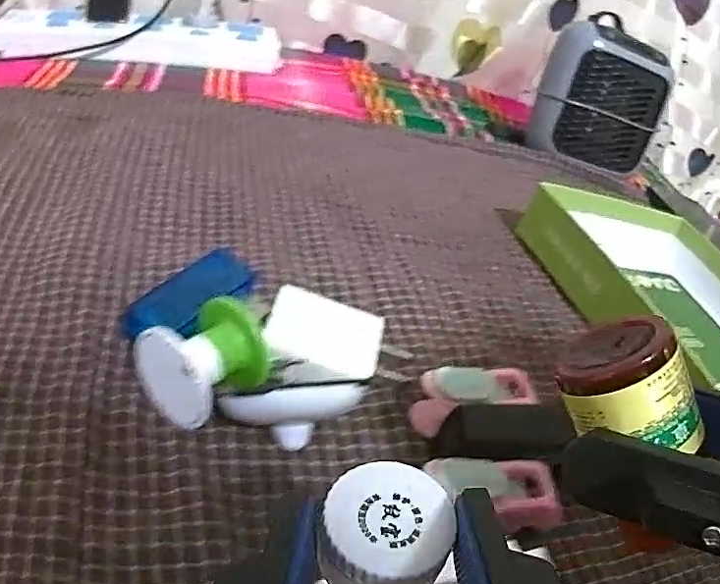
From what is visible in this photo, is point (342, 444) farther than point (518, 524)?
Yes

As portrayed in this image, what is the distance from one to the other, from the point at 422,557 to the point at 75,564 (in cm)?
9.5

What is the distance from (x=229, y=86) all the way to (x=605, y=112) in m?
0.307

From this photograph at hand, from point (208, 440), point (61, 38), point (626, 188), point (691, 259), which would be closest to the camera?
point (208, 440)

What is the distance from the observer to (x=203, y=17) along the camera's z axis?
508 millimetres

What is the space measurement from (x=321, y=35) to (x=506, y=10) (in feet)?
0.637

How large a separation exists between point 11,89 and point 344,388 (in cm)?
34.4

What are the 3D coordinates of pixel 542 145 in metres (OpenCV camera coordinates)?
(0.153, -0.126, 0.487)

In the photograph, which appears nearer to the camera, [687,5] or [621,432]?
[621,432]

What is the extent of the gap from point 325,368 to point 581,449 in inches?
3.94

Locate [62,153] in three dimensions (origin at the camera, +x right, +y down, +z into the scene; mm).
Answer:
(-166, -80, 304)

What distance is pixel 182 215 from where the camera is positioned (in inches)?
11.12

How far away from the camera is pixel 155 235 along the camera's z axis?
266 millimetres

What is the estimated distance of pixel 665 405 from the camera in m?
0.116

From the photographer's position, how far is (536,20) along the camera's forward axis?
0.581m

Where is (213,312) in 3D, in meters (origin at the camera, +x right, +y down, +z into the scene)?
(-0.048, 0.006, 0.194)

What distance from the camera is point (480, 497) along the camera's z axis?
0.109 meters

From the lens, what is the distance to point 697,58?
632mm

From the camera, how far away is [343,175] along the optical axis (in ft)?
1.182

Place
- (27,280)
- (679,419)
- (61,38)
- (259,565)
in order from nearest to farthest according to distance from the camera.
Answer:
(259,565), (679,419), (27,280), (61,38)

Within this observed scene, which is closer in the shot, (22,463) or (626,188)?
(22,463)

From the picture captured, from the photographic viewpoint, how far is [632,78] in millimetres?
452

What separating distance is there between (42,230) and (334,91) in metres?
0.312
